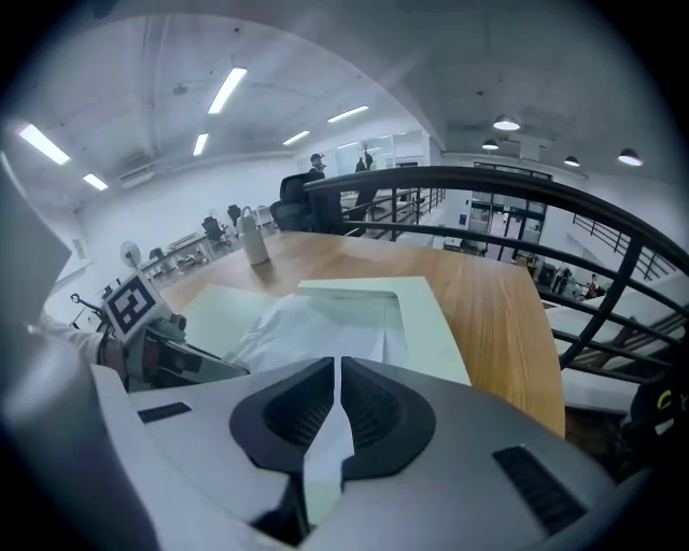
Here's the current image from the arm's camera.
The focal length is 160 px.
Relative to the camera, the spot at pixel x=339, y=260 sits at a depth of 50.4 centimeters.
Between the spot at pixel x=389, y=165 and the spot at pixel x=354, y=328, the more distant from the lens is the spot at pixel x=389, y=165.
The spot at pixel x=333, y=140 is farther from the camera than the spot at pixel x=263, y=253 by 350.4 centimeters.
